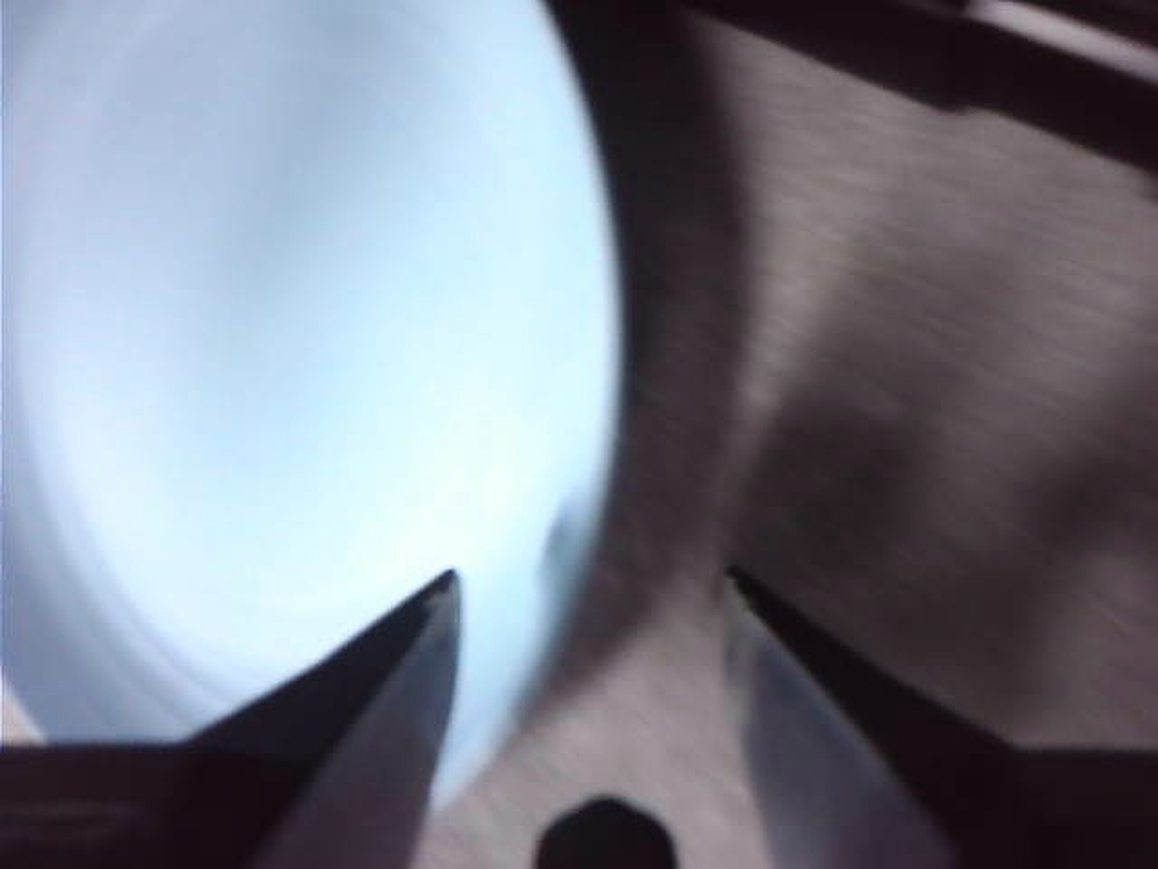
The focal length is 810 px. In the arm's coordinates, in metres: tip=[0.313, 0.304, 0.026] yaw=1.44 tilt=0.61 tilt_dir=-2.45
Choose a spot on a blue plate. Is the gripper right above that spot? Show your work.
Blue plate: at (290, 328)
Going straight down, the gripper lands at: (619, 581)
Offset right in the picture ~ -0.073 m
Offset up in the picture ~ 0.047 m
Picture right, in the arm's axes = (cos(yaw), sin(yaw)) = (cos(1.44), sin(1.44)) = (0.130, 0.991)
Picture up, in the arm's axes = (-sin(yaw), cos(yaw)) = (-0.991, 0.130)
Move = offset right * picture right + offset up * picture up = -0.073 * (0.130, 0.991) + 0.047 * (-0.991, 0.130) = (-0.056, -0.066) m
Target = tip + move = (0.313, 0.304) + (-0.056, -0.066) = (0.257, 0.238) m
Distance to move = sqrt((-0.056)**2 + (-0.066)**2) = 0.087 m
Lined up (within 0.02 m)? 0.087 >= 0.02, so no
